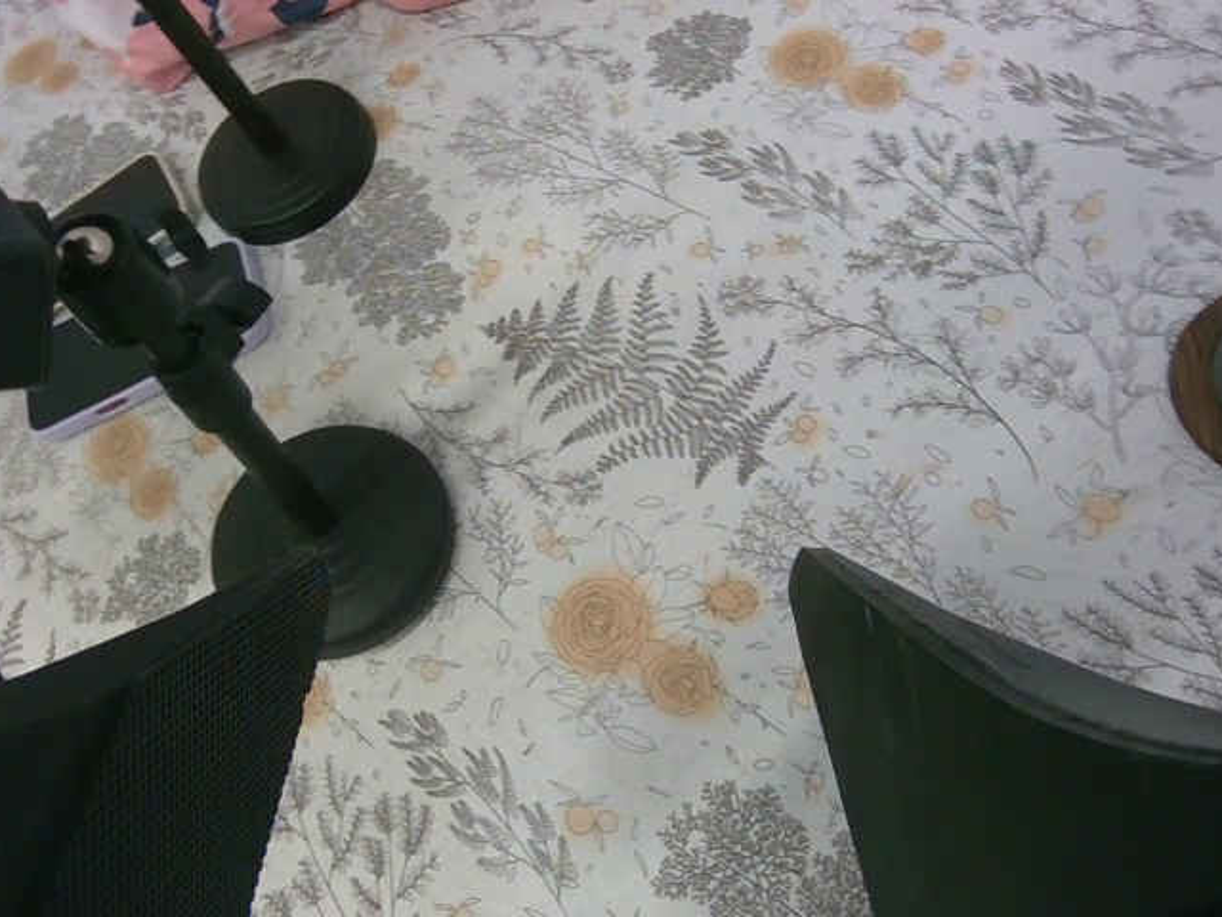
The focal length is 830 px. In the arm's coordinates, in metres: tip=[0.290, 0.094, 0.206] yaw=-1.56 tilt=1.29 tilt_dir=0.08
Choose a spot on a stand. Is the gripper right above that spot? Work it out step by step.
Stand: pixel (291, 153)
Where the gripper would land: (691, 706)
Offset right in the image ≈ -0.208 m
Offset up in the image ≈ 0.314 m
Image right, in the arm's axes = (cos(yaw), sin(yaw)) = (cos(-1.56), sin(-1.56)) = (0.011, -1.000)
Image up, in the arm's axes = (-sin(yaw), cos(yaw)) = (1.000, 0.011)
Move = offset right × image right + offset up × image up = -0.208 × (0.011, -1.000) + 0.314 × (1.000, 0.011) = (0.312, 0.211) m
New position = tip + move = (0.290, 0.094) + (0.312, 0.211) = (0.602, 0.305) m
Length of the move = √(0.312² + 0.211²) = 0.377 m
Lined up (within 0.02 m)? 0.377 ≥ 0.02, so no
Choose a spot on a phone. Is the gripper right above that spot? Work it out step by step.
Phone: pixel (100, 383)
Where the gripper would land: (691, 706)
Offset right in the image ≈ -0.312 m
Offset up in the image ≈ 0.181 m
Image right, in the arm's axes = (cos(yaw), sin(yaw)) = (cos(-1.56), sin(-1.56)) = (0.011, -1.000)
Image up, in the arm's axes = (-sin(yaw), cos(yaw)) = (1.000, 0.011)
Move = offset right × image right + offset up × image up = -0.312 × (0.011, -1.000) + 0.181 × (1.000, 0.011) = (0.178, 0.314) m
New position = tip + move = (0.290, 0.094) + (0.178, 0.314) = (0.468, 0.408) m
Length of the move = √(0.178² + 0.314²) = 0.361 m
Lined up (within 0.02 m)? 0.361 ≥ 0.02, so no
